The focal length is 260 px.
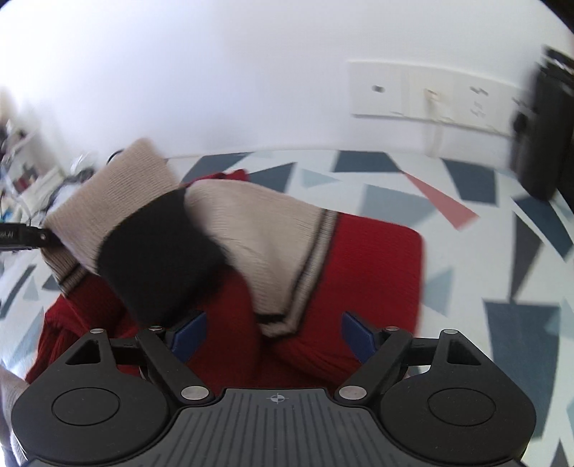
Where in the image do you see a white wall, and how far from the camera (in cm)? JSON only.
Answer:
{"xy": [250, 72], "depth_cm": 37.1}

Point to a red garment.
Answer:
[365, 272]

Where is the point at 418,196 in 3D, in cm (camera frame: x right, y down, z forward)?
(20.5, -7.3, 33.3)

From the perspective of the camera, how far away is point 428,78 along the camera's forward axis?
0.290m

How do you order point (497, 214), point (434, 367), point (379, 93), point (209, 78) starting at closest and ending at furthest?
point (434, 367)
point (497, 214)
point (379, 93)
point (209, 78)

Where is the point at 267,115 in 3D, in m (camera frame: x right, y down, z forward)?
(-0.007, -0.229, 0.424)

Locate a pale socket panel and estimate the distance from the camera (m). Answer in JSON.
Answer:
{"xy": [431, 97], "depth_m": 0.309}

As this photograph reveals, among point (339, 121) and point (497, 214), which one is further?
point (339, 121)

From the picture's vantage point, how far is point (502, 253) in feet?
0.779

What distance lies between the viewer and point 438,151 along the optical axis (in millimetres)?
367

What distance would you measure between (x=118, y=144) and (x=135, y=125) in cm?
9.0

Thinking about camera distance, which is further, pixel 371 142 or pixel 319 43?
pixel 371 142

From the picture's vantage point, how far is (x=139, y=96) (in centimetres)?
44.3

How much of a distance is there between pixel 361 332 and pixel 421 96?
0.387 meters

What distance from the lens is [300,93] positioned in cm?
37.9

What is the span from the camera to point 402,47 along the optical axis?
272 millimetres

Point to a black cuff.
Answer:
(158,251)

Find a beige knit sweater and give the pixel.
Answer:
[250,222]

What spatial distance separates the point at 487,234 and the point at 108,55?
2.391 feet

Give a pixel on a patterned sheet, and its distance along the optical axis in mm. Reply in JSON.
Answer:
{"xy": [448, 201], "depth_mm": 314}

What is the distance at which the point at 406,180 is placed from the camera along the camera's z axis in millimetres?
362

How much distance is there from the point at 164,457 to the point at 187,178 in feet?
1.643

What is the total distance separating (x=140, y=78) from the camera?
410 millimetres
